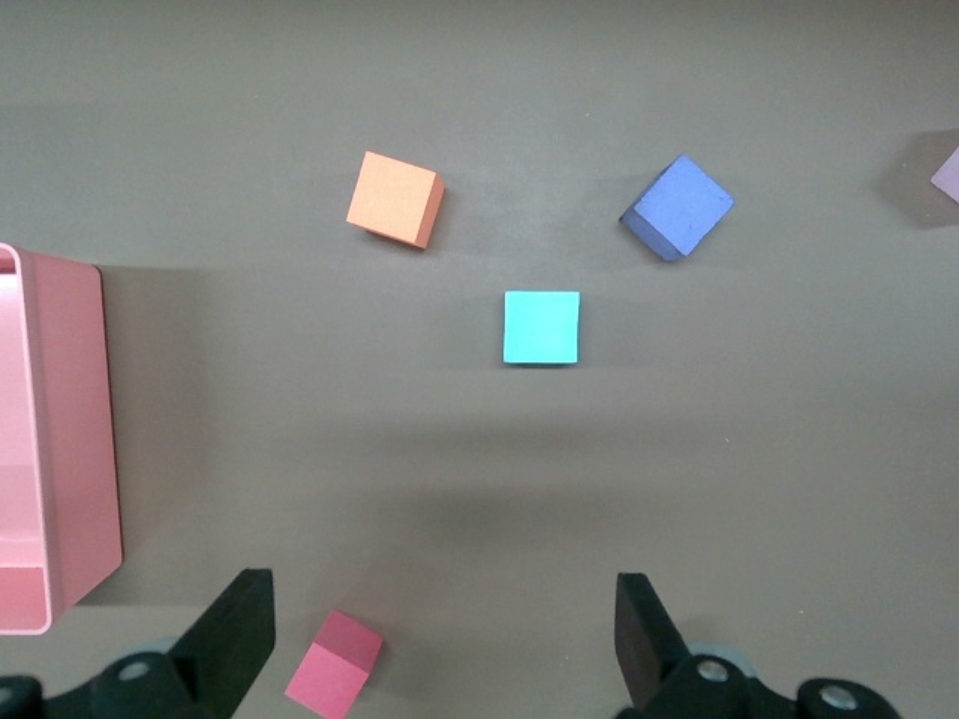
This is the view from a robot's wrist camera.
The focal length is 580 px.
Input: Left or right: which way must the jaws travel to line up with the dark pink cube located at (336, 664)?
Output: Left
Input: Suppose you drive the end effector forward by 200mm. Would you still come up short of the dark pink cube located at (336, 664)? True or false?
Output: True
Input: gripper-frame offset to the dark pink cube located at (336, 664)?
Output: 121mm to the left, 232mm down and 328mm forward
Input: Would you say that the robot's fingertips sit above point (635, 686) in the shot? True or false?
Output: True
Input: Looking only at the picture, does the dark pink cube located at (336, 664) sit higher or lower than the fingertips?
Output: Lower
